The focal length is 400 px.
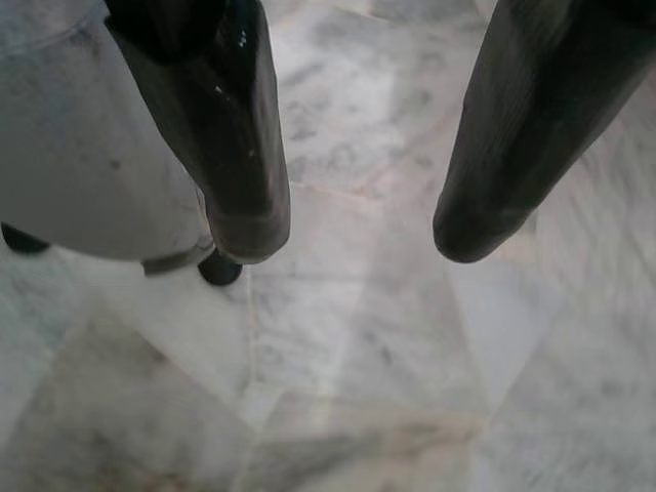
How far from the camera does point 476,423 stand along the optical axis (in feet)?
2.134

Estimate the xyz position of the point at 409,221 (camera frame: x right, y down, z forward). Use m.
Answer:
(0.129, -0.046, 0.664)

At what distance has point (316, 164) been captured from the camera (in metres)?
0.647

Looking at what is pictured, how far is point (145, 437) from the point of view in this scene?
22.65 inches

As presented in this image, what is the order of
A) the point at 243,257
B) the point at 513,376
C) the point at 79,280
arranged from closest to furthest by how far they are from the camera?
the point at 243,257
the point at 79,280
the point at 513,376

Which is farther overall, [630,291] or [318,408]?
[630,291]

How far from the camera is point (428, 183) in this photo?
674 mm

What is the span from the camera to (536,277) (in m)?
0.691

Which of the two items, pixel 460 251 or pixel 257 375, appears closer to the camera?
pixel 460 251

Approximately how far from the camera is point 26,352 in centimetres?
56.0

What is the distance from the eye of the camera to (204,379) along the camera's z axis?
23.43 inches

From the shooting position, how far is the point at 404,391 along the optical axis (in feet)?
2.097

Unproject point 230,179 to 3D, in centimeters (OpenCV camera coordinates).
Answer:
(-1.6, -1.1, 6.6)

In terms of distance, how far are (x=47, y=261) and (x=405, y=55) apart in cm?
64.6

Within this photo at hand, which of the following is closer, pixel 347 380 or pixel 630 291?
pixel 347 380

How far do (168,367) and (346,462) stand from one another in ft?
1.001

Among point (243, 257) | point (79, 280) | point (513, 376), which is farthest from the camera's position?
point (513, 376)

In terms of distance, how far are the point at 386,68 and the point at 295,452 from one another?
0.634 metres

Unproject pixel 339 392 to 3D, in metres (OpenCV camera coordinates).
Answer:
(0.014, 0.220, 0.624)

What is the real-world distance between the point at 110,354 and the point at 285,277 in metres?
0.274

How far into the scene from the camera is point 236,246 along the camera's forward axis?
90 millimetres

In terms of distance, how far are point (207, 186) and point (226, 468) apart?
0.632 metres

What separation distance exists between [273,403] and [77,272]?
344 mm
